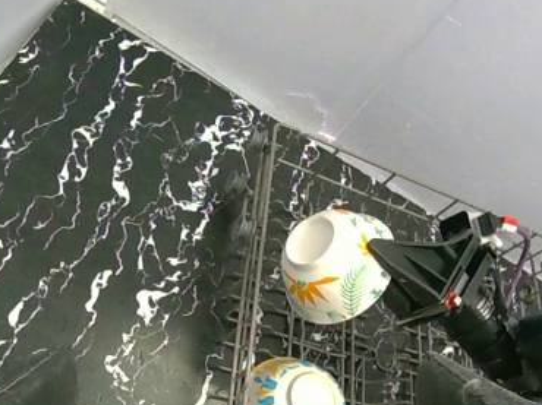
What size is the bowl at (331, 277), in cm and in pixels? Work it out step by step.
Physical span ≈ 10.7 cm
Edge pixels: (332, 323), (339, 209)
Span in pixels = √((339 − 332)² + (323 − 209)²) = 114 px
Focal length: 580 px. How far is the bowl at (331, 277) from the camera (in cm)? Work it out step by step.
Distance = focal length × physical span / span in pixels = 580 × 10.7 / 114 = 54.4 cm
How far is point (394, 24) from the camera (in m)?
0.674
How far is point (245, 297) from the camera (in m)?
0.648
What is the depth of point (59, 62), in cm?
68.3
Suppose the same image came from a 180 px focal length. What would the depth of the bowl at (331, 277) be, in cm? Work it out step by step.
Distance = focal length × physical span / span in pixels = 180 × 10.7 / 114 = 16.9 cm
